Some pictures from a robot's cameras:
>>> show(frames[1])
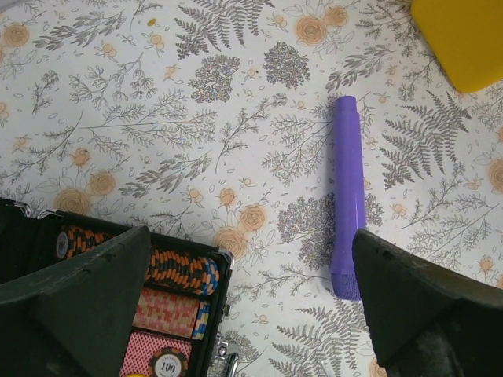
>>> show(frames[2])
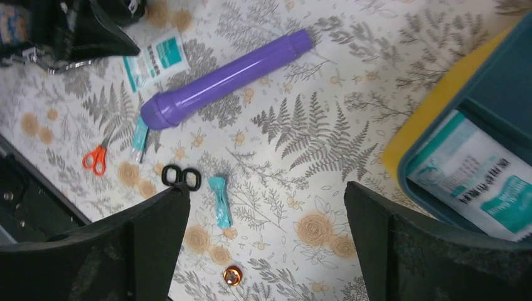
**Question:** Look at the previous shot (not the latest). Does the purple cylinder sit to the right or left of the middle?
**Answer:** right

